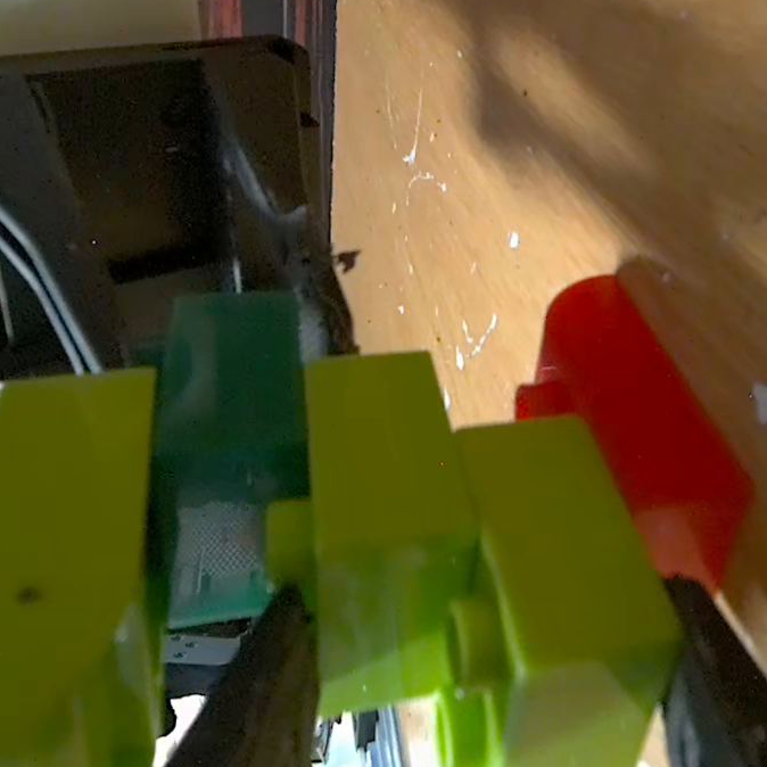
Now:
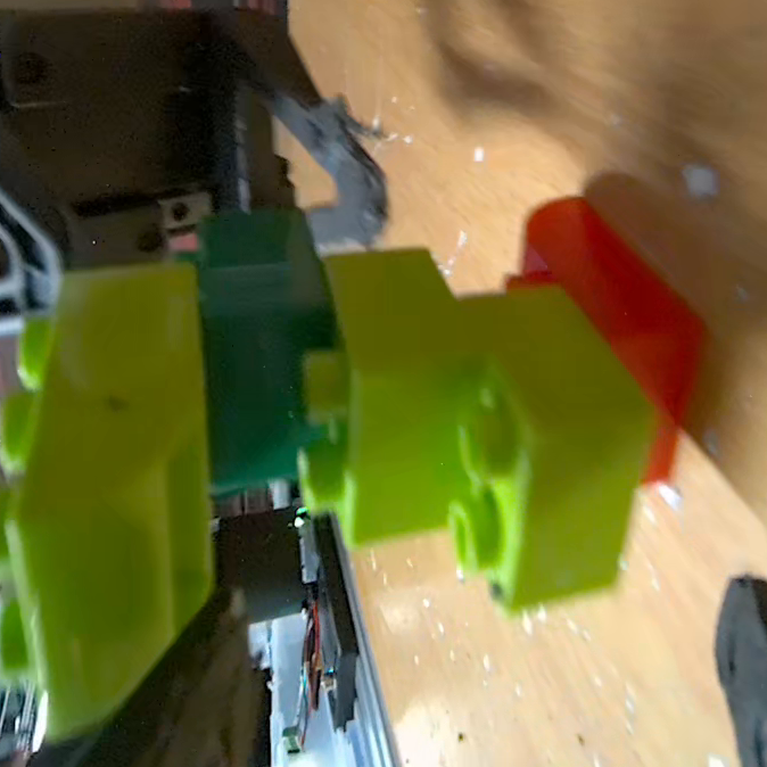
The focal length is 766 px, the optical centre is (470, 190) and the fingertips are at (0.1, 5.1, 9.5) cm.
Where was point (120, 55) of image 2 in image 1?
[130, 106]
